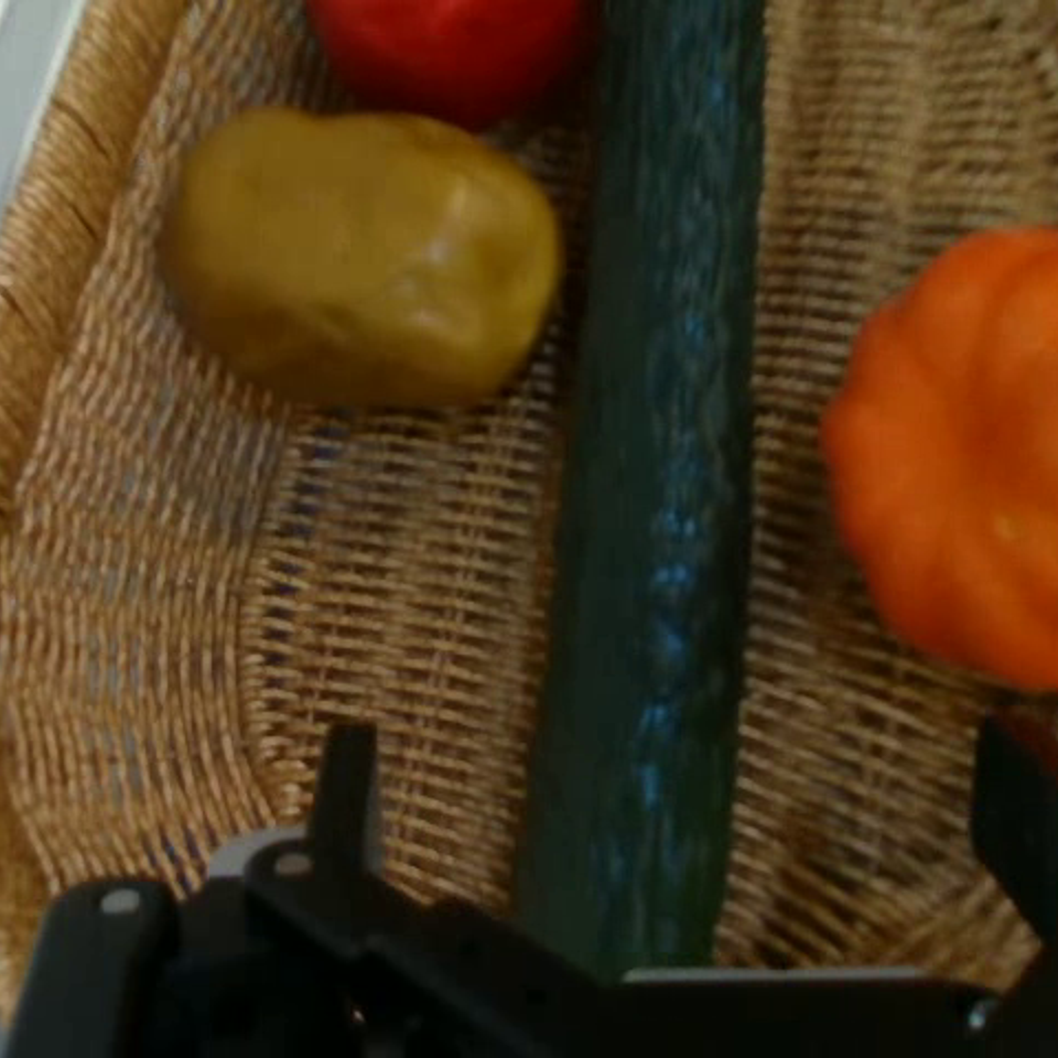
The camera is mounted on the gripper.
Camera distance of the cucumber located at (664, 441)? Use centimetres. I'd estimate 25.4 cm.
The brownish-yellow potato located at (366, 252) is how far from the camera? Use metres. It's 0.273 m away.
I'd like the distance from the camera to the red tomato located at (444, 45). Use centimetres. I'd estimate 28.8 cm.
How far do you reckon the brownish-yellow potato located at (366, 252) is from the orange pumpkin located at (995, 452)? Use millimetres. Around 126 mm.
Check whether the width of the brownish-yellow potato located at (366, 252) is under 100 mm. Yes
